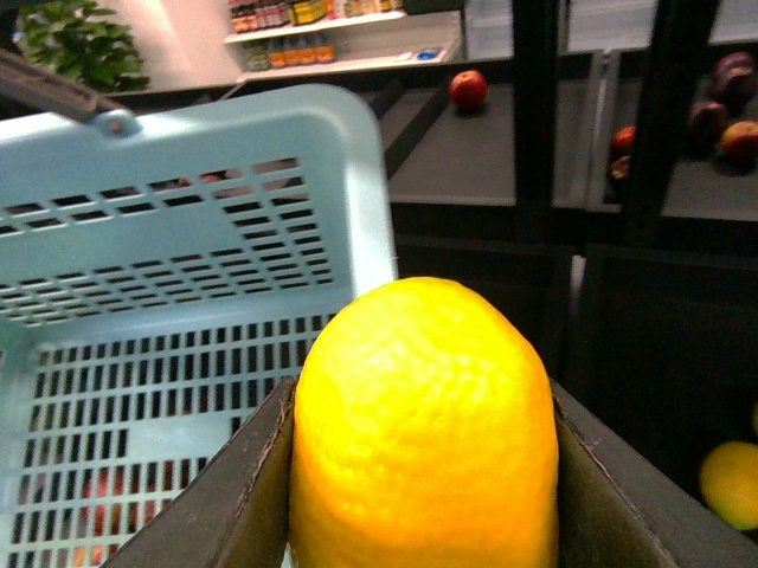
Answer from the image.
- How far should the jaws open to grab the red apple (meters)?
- Roughly 0.104 m
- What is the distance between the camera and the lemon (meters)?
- Roughly 0.072 m
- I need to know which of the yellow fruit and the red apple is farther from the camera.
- The red apple
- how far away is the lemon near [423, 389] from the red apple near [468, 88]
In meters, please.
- Roughly 1.325 m
